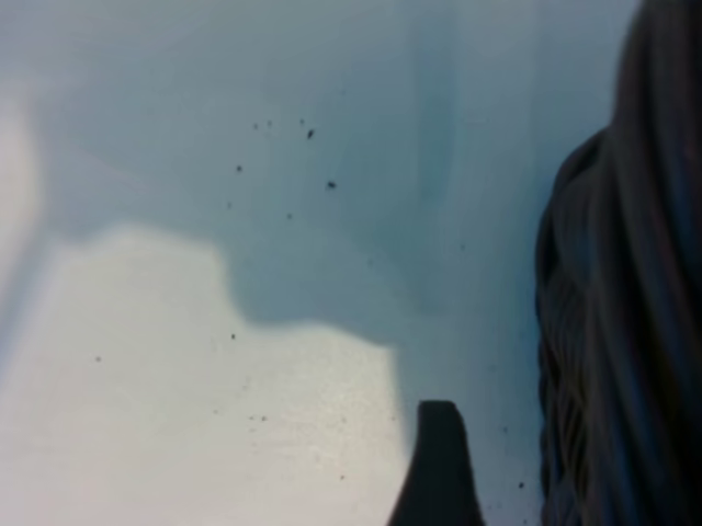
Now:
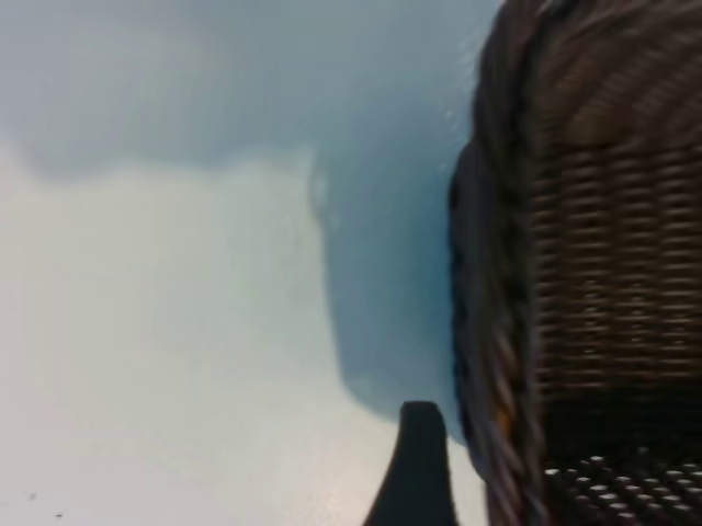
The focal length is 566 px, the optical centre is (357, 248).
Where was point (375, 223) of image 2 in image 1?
out of view
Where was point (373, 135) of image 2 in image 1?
out of view
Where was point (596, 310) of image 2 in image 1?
out of view
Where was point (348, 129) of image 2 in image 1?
out of view
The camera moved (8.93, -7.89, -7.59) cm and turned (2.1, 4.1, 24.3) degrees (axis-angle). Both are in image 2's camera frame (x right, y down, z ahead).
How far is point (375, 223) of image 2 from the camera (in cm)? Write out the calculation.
Same point in image 1: out of view, so can't triangulate
Estimated depth ≈ 27.8 cm
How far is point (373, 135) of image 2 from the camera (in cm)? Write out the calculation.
Same point in image 1: out of view, so can't triangulate
Estimated depth ≈ 27.5 cm
